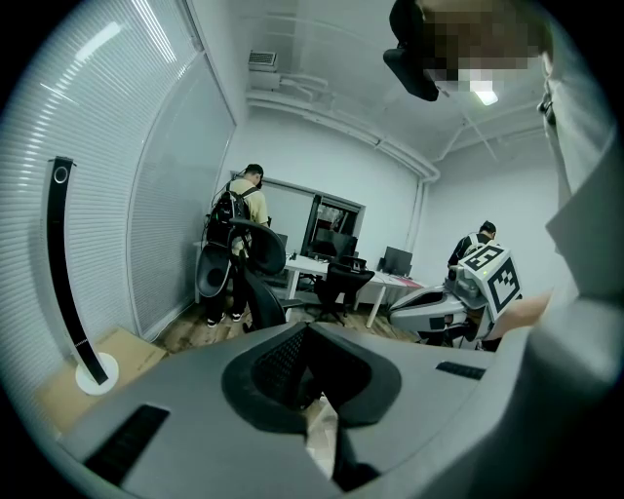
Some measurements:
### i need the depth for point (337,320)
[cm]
196

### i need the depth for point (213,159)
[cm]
136

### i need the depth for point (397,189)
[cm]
234

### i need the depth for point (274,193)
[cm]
215

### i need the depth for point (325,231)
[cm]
203

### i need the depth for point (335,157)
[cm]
207

